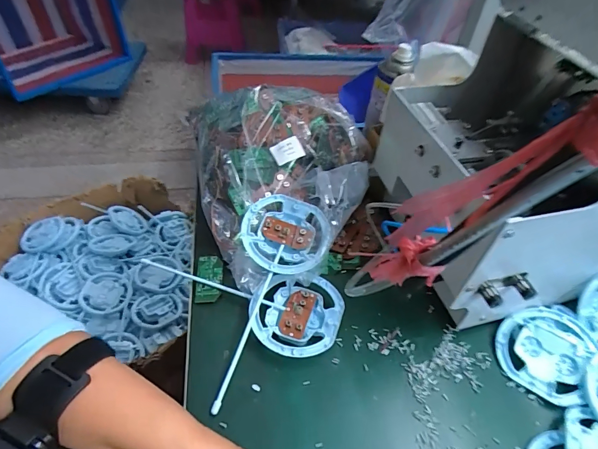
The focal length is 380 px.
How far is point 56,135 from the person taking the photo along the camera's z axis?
1787 millimetres

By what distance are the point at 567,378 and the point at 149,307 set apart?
2.527 feet

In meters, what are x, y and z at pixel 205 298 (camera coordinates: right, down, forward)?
(-0.108, 0.086, 0.446)

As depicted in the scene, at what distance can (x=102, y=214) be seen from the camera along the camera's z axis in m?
1.01

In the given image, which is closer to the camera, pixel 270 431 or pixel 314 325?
pixel 270 431

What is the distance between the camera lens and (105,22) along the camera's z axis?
1807mm

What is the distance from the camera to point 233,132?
1.702 ft

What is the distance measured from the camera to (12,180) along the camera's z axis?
1.59 meters

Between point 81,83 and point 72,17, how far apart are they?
299mm

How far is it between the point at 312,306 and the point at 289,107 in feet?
0.93

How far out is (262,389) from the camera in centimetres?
38.1

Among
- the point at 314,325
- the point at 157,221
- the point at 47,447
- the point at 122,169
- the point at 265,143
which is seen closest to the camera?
the point at 47,447

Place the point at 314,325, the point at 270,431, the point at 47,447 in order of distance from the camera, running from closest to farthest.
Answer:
the point at 47,447 → the point at 270,431 → the point at 314,325

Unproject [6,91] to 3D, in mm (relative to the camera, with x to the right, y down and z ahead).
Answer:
(-1295, -587, 1771)

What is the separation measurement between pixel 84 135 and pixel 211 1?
910 mm

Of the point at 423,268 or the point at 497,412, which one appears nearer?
the point at 423,268

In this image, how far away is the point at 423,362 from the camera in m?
0.41

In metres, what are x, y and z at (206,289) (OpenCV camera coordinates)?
(-0.108, 0.076, 0.450)

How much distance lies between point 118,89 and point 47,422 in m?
1.94

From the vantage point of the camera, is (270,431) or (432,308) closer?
(270,431)

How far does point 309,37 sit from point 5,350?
1.78 m

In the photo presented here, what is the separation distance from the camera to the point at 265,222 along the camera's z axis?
46.0 centimetres

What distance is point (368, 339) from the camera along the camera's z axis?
0.43 metres
